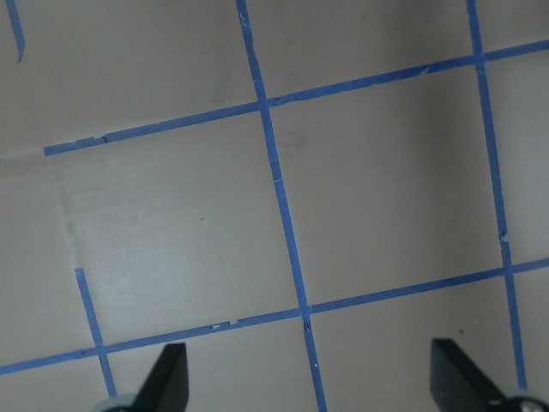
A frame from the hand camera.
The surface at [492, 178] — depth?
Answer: From the lens, the surface at [492, 178] is about 0.446 m away.
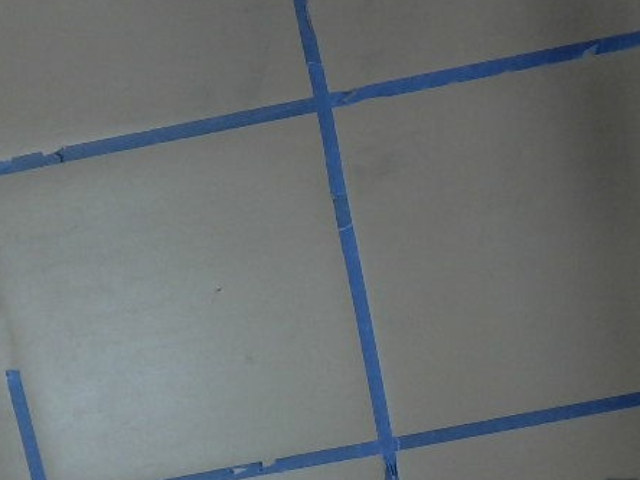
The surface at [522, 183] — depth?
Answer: From the lens, the surface at [522, 183] is about 0.447 m away.
